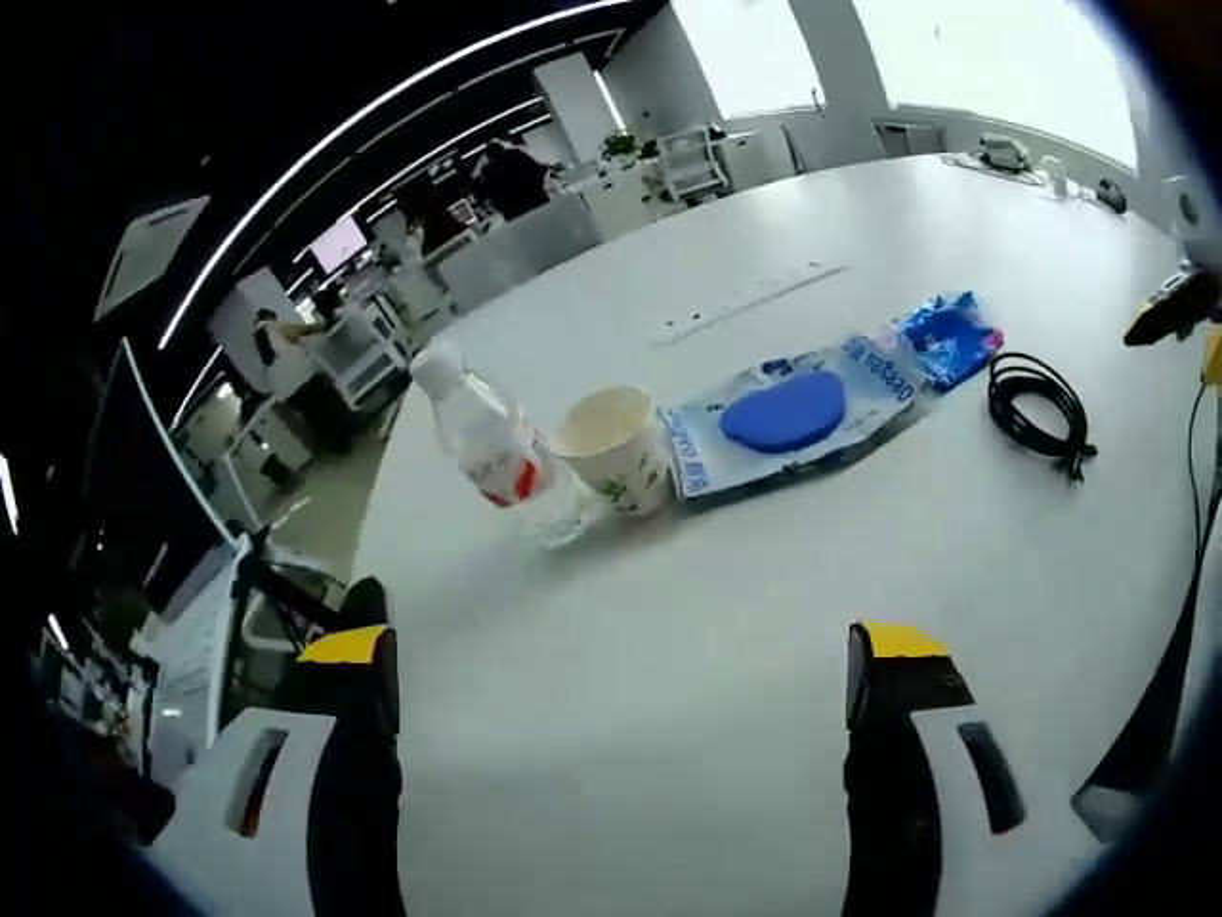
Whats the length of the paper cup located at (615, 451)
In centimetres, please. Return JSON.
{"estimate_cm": 9.8}
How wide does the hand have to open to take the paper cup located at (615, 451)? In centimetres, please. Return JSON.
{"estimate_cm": 6.3}
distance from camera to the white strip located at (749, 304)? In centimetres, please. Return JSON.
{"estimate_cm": 45.7}
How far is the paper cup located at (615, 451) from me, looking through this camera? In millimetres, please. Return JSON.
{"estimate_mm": 250}
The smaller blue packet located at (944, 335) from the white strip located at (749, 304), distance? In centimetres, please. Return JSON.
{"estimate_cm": 24.2}
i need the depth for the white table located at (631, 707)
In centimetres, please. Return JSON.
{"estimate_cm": 20.4}
